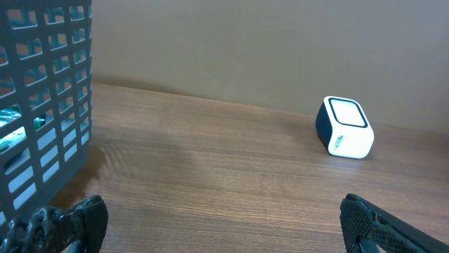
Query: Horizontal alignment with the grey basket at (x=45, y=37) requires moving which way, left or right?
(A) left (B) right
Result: A
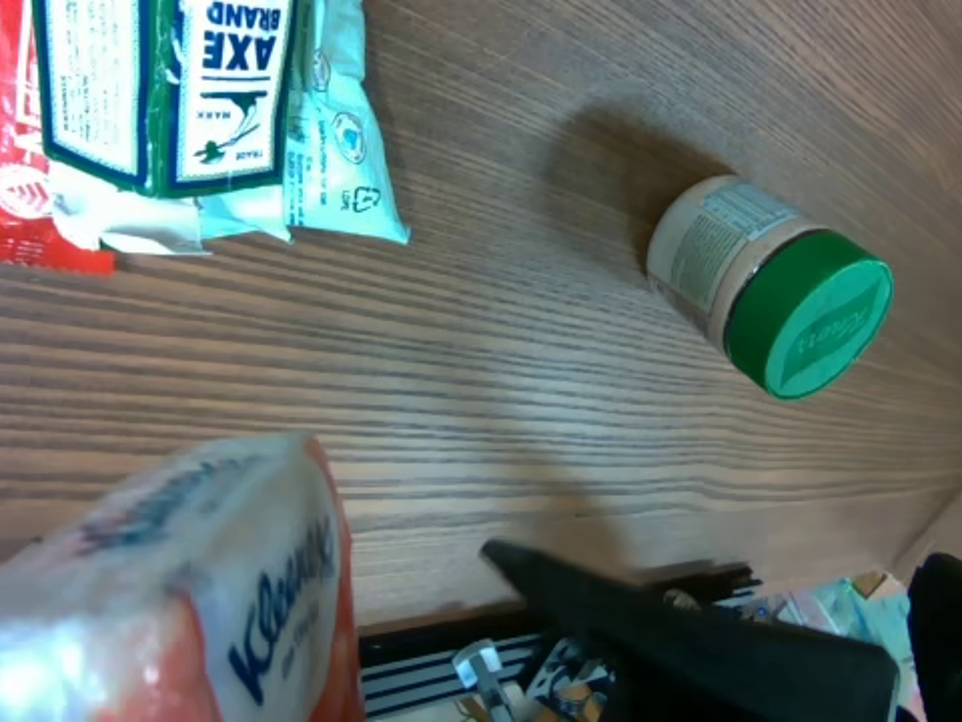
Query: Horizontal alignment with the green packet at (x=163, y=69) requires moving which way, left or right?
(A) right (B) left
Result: B
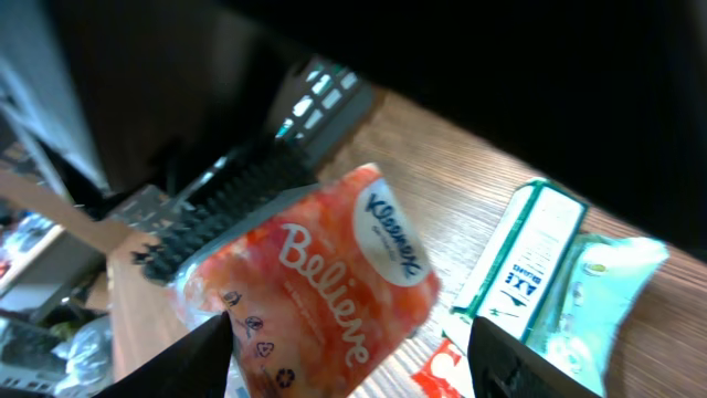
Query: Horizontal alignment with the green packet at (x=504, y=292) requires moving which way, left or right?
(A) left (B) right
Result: B
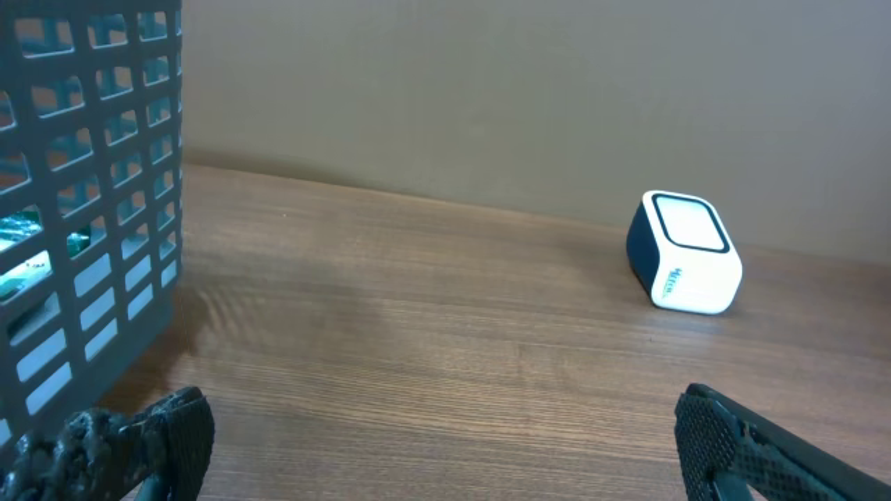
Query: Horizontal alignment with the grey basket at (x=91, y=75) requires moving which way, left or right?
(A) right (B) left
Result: B
